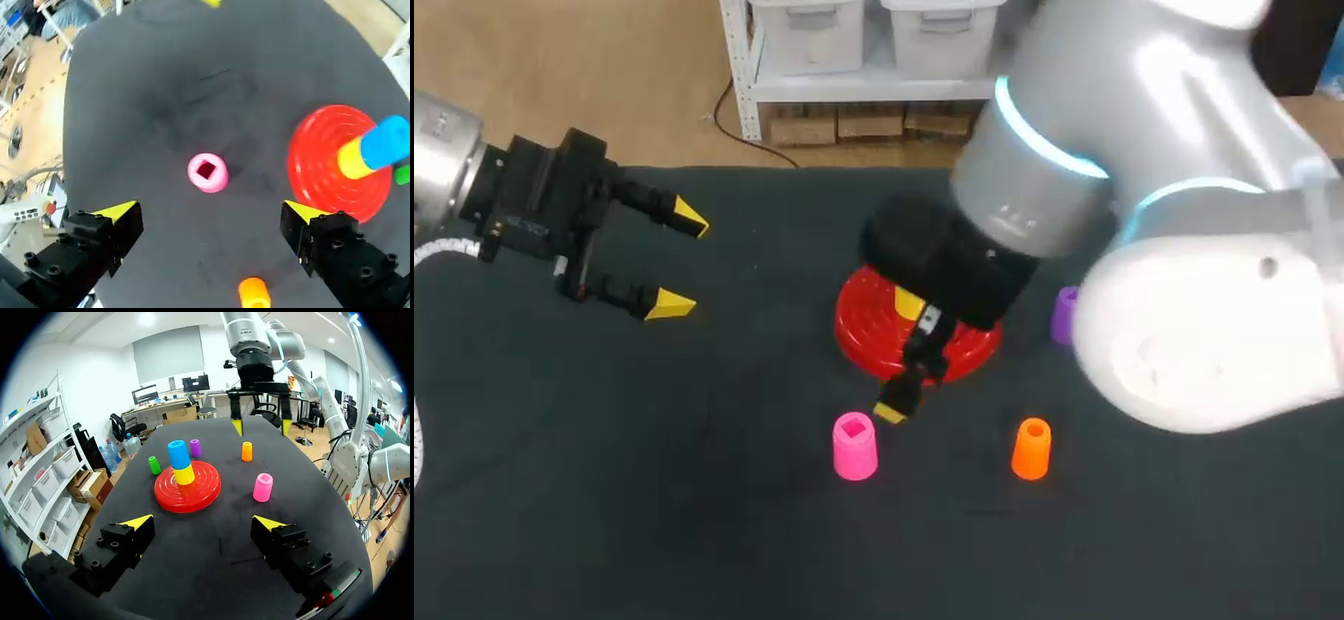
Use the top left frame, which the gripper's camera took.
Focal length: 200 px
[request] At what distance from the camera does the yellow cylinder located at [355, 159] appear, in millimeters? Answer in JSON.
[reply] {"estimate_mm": 173}
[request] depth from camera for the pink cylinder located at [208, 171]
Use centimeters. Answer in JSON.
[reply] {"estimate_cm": 20.1}
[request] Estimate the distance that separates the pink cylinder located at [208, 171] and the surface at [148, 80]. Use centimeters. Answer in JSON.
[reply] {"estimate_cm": 19.2}
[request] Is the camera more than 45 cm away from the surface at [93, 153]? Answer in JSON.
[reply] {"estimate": false}
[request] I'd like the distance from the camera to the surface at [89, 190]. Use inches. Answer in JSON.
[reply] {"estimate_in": 10.4}
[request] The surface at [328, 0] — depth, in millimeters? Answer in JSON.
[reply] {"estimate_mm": 1215}
